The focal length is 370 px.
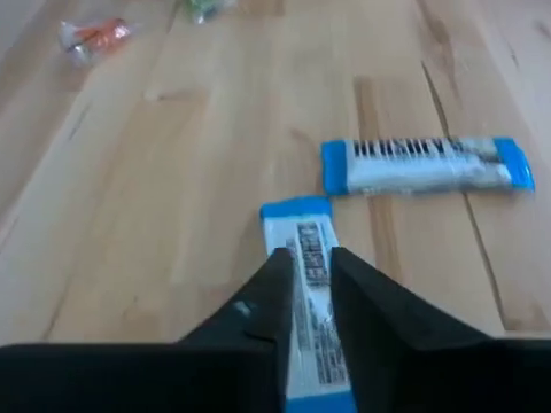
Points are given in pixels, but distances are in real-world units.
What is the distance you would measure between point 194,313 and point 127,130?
0.407 feet

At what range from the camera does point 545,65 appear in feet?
0.715

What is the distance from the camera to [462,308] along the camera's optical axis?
140 mm

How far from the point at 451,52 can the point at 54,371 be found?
265mm

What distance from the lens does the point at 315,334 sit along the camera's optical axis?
130 mm

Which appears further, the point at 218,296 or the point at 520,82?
the point at 520,82

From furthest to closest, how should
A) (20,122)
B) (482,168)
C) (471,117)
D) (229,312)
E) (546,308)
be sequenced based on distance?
(20,122) → (471,117) → (482,168) → (546,308) → (229,312)

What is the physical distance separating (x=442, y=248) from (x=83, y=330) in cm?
15.1

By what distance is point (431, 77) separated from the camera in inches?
8.73

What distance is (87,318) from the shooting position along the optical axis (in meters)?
0.153

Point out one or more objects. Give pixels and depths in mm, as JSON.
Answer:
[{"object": "bar", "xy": [303, 246], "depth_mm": 152}]

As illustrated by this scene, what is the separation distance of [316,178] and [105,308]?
0.361 feet

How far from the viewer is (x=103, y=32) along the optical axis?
0.268 metres

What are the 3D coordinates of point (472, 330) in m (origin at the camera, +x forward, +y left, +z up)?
(0.063, -0.034, -0.021)

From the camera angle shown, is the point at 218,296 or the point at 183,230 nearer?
the point at 218,296

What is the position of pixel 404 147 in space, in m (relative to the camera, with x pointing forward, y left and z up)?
(0.177, -0.062, 0.028)

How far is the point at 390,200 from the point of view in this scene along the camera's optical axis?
6.79 inches

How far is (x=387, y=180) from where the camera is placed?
0.553ft
